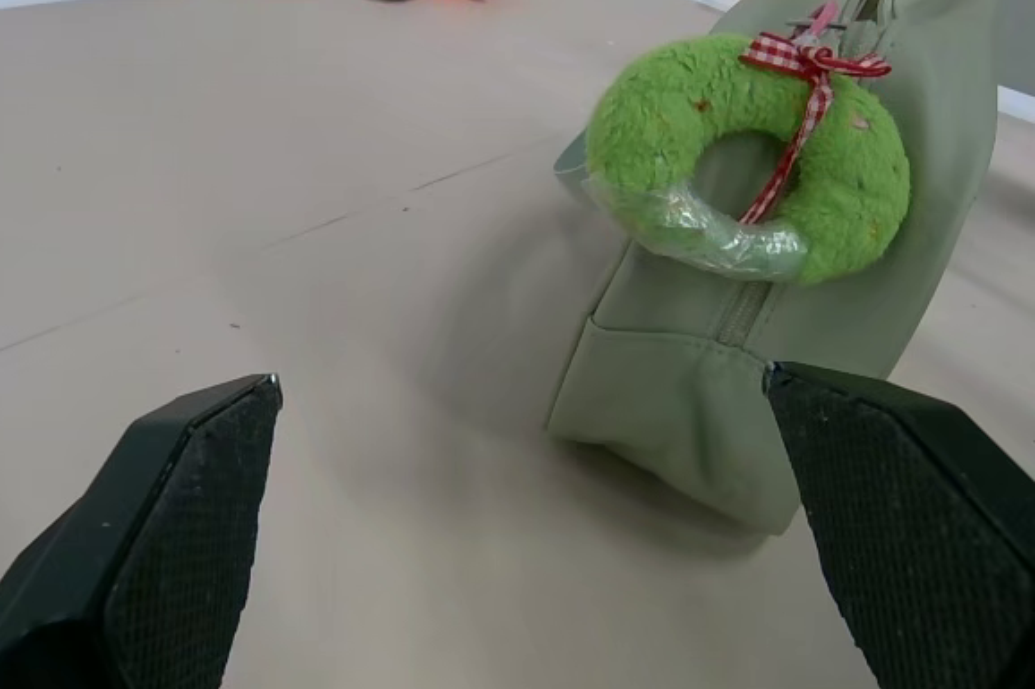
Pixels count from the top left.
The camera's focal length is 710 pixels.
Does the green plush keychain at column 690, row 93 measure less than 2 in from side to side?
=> Nope.
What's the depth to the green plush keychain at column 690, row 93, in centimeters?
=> 17.3 cm.
